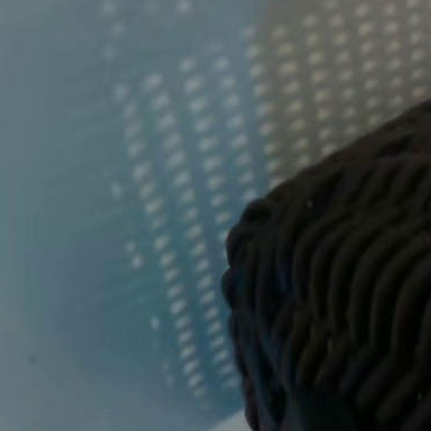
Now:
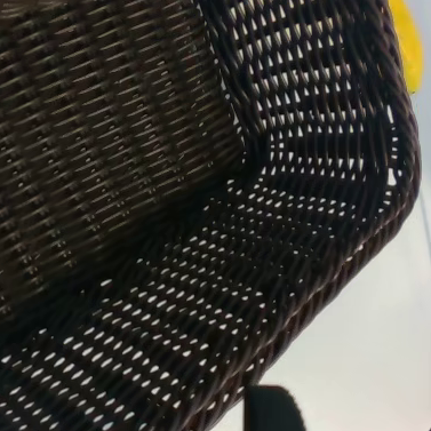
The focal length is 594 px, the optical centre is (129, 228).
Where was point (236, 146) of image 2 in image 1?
out of view
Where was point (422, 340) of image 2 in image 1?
out of view
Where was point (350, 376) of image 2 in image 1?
out of view
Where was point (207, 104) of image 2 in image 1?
out of view
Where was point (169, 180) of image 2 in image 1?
out of view
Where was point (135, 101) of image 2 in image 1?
out of view
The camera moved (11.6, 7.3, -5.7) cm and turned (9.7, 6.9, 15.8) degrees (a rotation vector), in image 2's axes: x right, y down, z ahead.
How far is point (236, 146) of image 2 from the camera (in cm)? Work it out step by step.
In image 1: out of view, so can't triangulate
Depth by eye ≈ 29.7 cm
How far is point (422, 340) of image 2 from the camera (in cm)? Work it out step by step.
In image 1: out of view, so can't triangulate
Depth by eye ≈ 49.4 cm
